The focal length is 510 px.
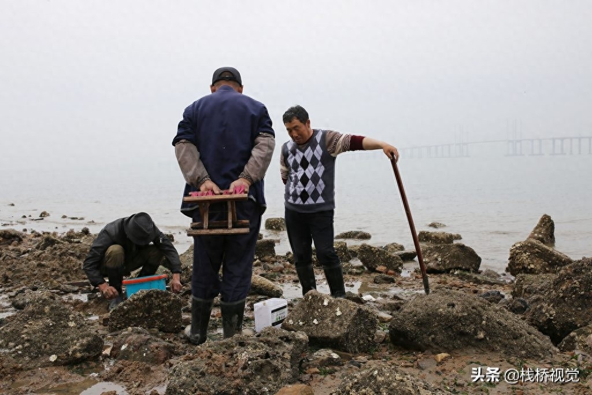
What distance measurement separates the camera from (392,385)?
8.44ft

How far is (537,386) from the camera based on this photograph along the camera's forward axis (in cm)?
304

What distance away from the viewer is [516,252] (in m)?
7.29

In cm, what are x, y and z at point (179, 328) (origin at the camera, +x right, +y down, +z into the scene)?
(-99, 111, 436)

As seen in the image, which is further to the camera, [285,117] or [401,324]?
[285,117]

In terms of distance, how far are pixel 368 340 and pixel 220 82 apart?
7.30 feet

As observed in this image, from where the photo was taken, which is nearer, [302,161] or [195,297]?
[195,297]

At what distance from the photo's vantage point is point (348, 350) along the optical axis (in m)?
3.66

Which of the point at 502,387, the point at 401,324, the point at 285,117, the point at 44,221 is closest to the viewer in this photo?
the point at 502,387

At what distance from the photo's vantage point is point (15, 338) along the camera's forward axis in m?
3.56

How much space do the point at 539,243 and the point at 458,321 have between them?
4497 mm

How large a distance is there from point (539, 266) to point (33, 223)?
1525 cm

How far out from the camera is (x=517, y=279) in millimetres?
5688

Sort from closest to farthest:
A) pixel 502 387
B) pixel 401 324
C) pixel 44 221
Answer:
pixel 502 387
pixel 401 324
pixel 44 221

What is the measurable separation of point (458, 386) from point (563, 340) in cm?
114

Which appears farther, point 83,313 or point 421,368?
point 83,313

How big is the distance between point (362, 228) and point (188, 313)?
10.2 metres

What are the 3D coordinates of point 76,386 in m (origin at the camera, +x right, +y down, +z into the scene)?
(-1.36, 1.17, 3.18)

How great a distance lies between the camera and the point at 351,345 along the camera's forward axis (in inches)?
145

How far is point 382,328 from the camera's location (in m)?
4.35

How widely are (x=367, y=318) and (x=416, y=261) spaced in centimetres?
511

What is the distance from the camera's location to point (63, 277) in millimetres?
6699

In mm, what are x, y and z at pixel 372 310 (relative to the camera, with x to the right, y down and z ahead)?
(576, 858, 3891)
